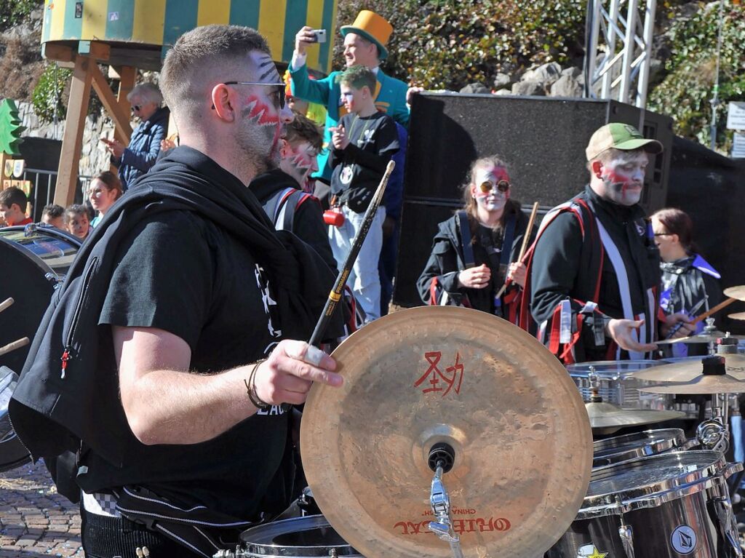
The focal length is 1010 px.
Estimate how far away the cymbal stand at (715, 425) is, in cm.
330.1
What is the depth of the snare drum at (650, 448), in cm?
332.6
